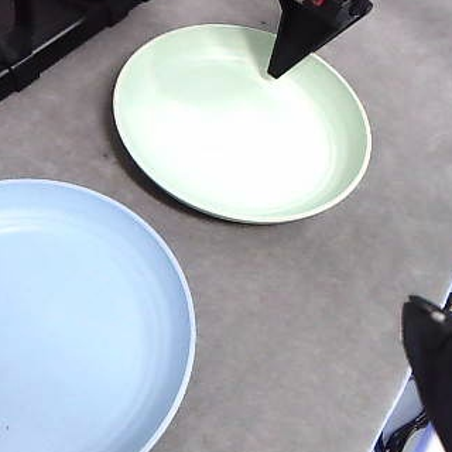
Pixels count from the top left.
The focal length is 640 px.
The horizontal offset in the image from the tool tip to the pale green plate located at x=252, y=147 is 5.0 cm right.
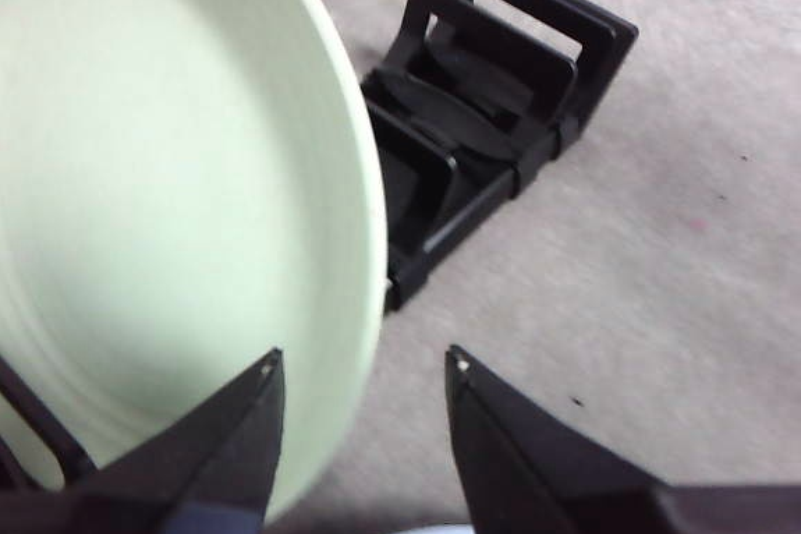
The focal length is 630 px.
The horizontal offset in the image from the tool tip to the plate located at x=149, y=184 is 6.7 cm left.
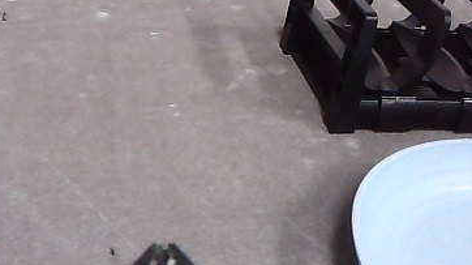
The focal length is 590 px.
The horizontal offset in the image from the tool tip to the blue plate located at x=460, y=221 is 15.4 cm right.
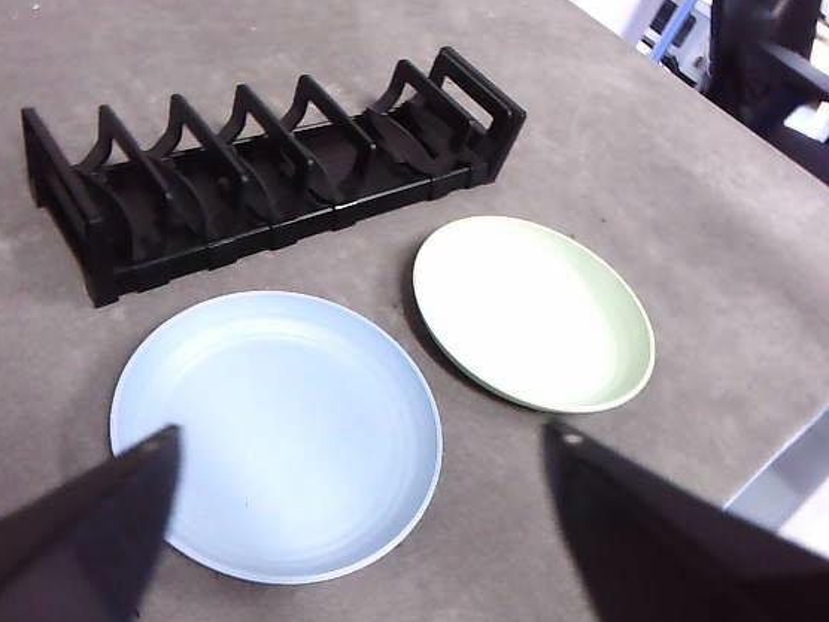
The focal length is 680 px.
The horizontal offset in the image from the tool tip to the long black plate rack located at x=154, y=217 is 15.2 cm left.
